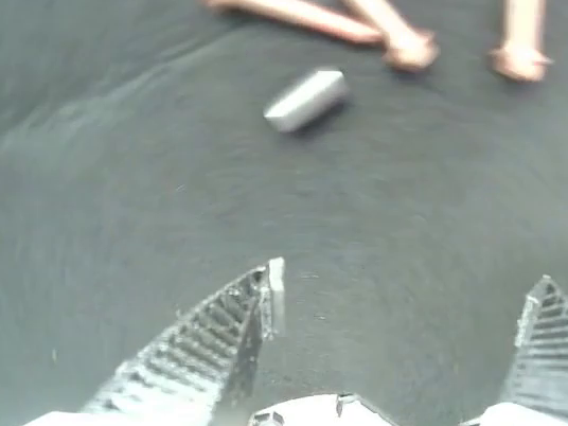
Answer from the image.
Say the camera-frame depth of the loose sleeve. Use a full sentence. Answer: From the look of it, the loose sleeve is 22.6 centimeters from the camera.
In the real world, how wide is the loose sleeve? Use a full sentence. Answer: To grasp the loose sleeve, the gripper must open about 1.8 centimeters.
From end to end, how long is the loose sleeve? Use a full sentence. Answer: Taking its longest dimension, the loose sleeve measures about 4.1 centimeters.
